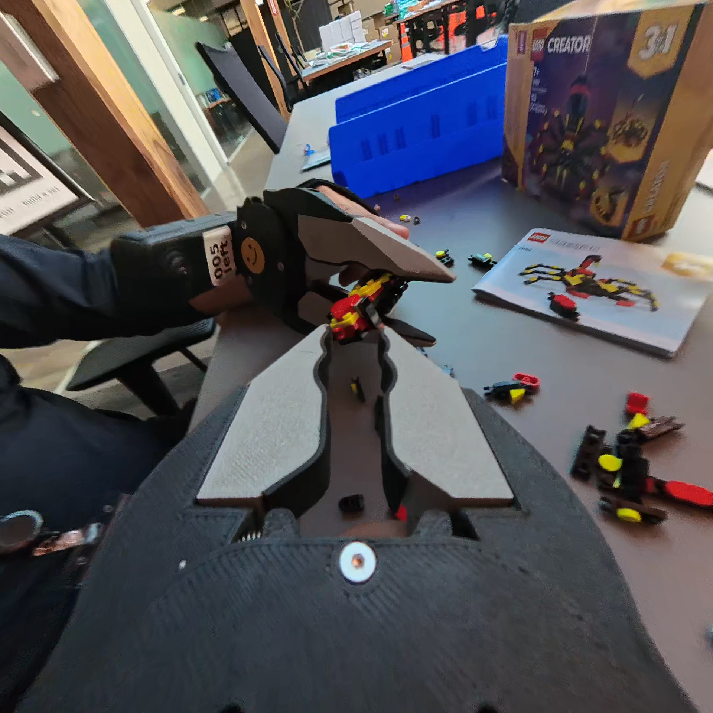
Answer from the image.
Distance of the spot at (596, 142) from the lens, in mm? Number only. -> 236
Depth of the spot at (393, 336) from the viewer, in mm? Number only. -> 122
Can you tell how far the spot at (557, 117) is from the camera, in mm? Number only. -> 265
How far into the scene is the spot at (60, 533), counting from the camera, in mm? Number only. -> 251
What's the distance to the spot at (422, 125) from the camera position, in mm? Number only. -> 391
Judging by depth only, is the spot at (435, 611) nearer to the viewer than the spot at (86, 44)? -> Yes.
